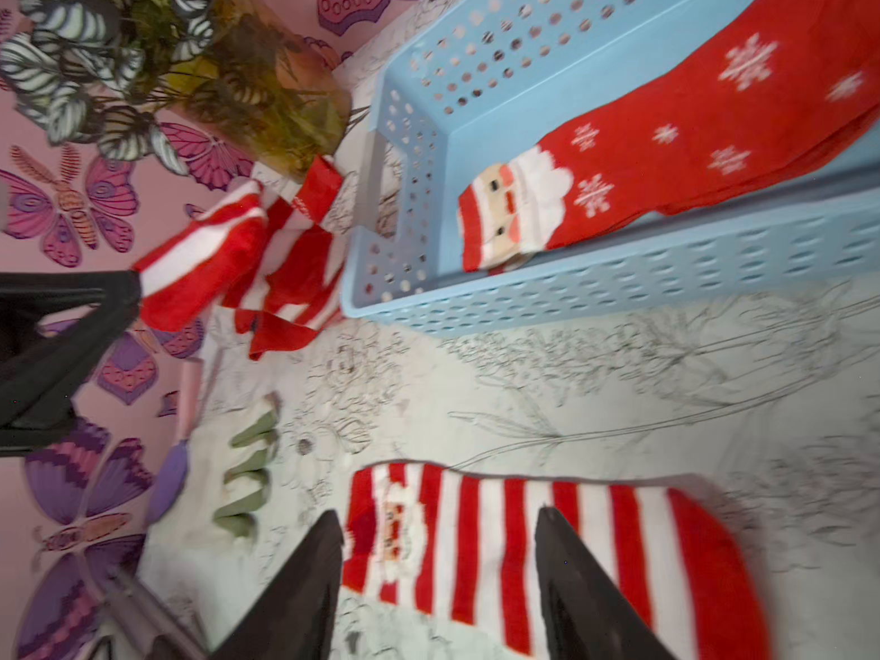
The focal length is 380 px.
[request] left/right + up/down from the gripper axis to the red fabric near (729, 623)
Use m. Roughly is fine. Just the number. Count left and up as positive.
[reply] -0.12, -0.08
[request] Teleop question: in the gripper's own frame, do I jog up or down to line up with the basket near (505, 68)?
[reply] up
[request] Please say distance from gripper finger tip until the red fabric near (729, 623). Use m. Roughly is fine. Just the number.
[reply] 0.14
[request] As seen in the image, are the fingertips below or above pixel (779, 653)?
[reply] Above.
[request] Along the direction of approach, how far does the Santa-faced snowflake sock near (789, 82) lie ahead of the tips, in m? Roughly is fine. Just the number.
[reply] 0.14
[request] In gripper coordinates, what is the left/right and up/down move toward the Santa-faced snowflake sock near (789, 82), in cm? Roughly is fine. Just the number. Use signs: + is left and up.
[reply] -16, 10
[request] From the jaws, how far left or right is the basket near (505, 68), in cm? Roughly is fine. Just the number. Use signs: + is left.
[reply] -5
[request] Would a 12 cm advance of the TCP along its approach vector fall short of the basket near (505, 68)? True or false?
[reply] True.
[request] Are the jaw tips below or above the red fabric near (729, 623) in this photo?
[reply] Above.
